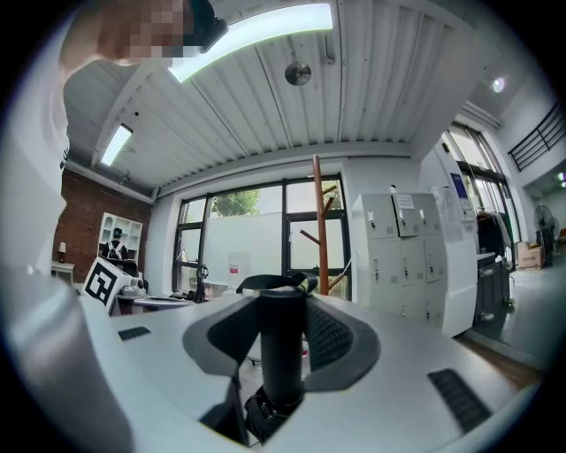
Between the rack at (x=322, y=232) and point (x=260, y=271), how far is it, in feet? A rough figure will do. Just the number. 6
